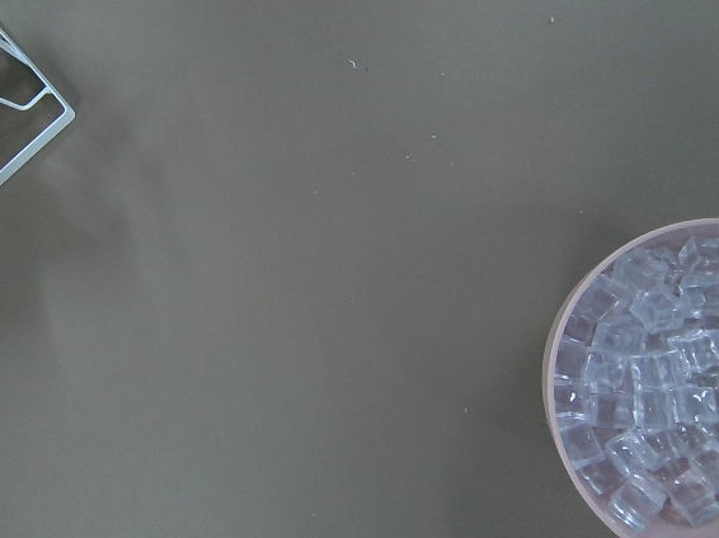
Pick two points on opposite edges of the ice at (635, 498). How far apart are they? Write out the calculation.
Actual span ≈ 2.7 cm
Opposite edges: (622, 486), (654, 517)
Span in pixels = √((654 - 622)² + (517 - 486)²) = 45 px
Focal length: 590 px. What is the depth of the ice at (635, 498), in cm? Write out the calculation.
Depth = focal length × actual span / span in pixels = 590 × 2.7 / 45 = 35.4 cm
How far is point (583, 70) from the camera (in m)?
0.44
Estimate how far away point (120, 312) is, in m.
0.46
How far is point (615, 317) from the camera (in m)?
0.36
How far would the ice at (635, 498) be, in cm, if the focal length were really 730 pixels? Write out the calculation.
Depth = focal length × actual span / span in pixels = 730 × 2.7 / 45 = 43.8 cm
